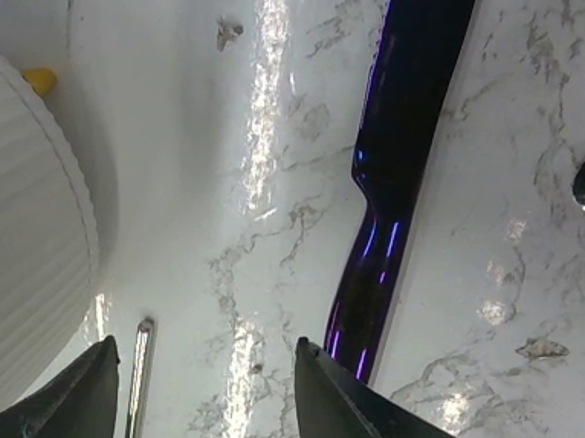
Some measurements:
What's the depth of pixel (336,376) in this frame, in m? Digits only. 0.117
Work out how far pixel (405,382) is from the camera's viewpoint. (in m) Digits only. 0.202
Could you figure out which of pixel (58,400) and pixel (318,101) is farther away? pixel (318,101)
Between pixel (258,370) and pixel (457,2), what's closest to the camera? pixel (457,2)
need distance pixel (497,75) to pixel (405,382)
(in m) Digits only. 0.102
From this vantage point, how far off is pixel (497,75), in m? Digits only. 0.153
